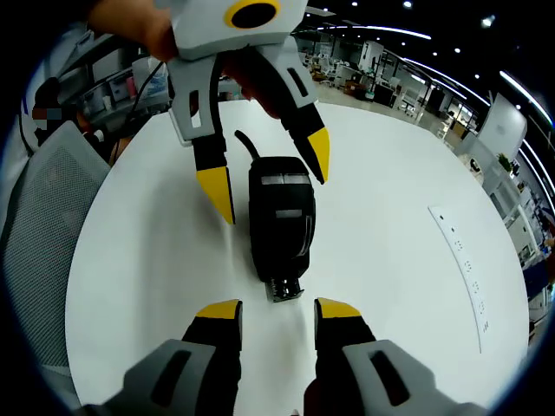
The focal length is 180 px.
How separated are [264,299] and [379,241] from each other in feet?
0.47

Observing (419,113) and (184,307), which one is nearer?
(184,307)

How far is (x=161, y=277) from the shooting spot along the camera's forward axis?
0.462 feet

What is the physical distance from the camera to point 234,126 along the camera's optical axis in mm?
330

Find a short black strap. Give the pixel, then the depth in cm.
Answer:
[244, 144], 28.7 cm

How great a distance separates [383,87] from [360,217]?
5.19 metres

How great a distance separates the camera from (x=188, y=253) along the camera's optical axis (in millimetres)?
161

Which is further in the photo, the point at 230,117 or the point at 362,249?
the point at 230,117

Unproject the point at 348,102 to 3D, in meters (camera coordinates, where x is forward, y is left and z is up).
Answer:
(3.059, -1.370, 2.272)

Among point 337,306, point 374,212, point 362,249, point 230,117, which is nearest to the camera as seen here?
point 337,306

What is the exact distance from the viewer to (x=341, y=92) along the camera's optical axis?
362.1 centimetres

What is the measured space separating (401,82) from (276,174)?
20.239 ft

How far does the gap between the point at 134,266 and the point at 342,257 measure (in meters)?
0.22

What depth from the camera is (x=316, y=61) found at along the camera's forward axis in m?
3.68

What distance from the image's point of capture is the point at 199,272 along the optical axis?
15.1 cm

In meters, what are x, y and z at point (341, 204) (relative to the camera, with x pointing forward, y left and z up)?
(0.222, -0.076, 0.013)

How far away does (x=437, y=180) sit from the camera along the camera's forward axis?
1.017 feet

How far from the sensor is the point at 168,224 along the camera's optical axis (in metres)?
0.18
